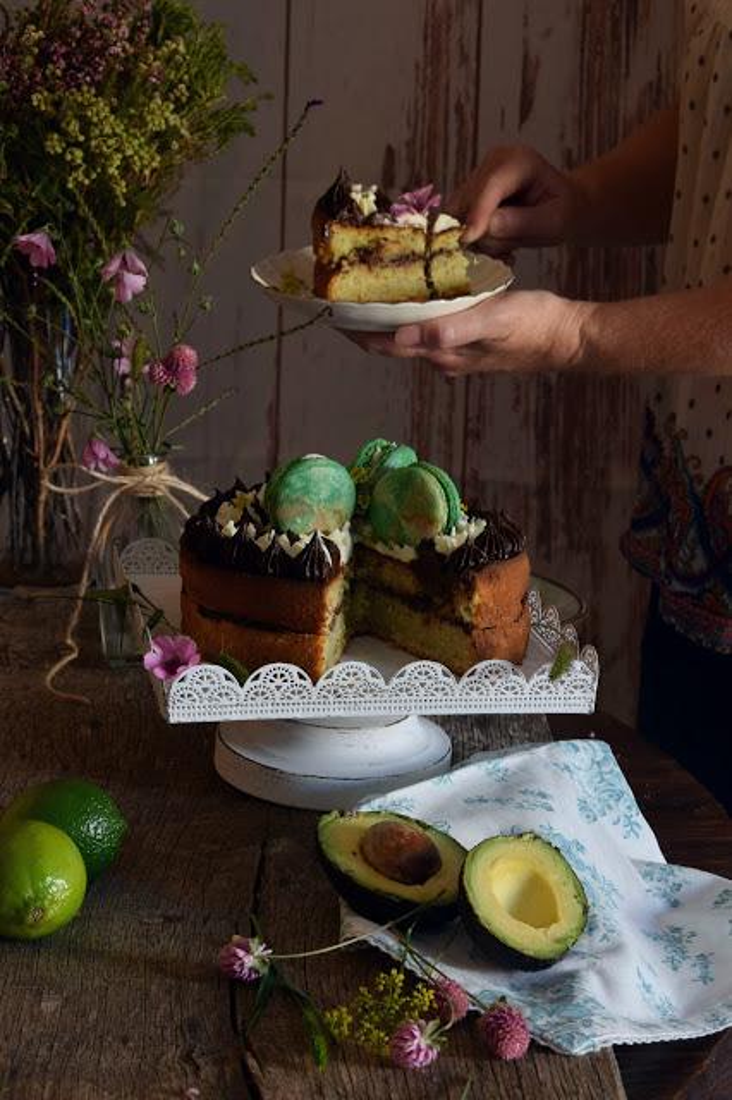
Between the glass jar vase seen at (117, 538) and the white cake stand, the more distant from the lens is the glass jar vase.
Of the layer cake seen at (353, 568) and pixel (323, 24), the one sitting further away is pixel (323, 24).
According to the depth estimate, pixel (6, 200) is 152 cm from the camera.
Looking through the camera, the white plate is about 145 cm away.
